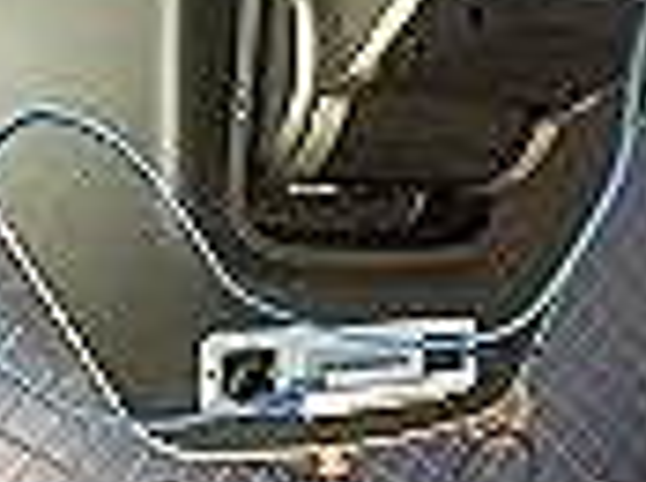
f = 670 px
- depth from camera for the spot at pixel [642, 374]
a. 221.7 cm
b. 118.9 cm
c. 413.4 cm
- b
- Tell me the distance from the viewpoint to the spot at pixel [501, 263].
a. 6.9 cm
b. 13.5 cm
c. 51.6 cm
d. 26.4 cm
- c
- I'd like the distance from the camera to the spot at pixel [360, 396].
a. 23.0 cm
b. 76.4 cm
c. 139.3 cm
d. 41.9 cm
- d
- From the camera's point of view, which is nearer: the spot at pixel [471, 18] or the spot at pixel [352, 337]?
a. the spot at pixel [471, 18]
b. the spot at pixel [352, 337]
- a
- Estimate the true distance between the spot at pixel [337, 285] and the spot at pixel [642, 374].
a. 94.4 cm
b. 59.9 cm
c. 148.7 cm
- a
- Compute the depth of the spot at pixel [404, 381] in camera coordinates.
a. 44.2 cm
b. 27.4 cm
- a
